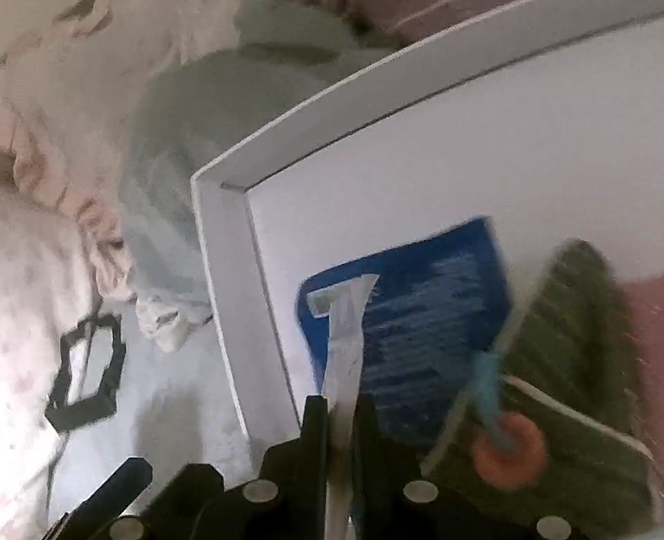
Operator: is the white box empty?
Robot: No, there are items inside it.
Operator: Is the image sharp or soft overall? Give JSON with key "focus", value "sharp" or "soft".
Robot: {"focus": "soft"}
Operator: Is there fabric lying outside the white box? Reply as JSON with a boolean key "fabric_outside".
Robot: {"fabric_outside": true}
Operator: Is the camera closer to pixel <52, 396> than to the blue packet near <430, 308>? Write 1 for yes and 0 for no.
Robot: 0
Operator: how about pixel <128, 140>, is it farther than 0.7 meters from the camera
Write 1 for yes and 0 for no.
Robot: 0
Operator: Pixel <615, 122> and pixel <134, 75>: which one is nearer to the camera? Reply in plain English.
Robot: Of the two, pixel <615, 122> and pixel <134, 75>, the one nearest the camera is pixel <615, 122>.
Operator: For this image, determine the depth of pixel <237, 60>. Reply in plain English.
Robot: From the look of it, pixel <237, 60> is 0.290 meters from the camera.
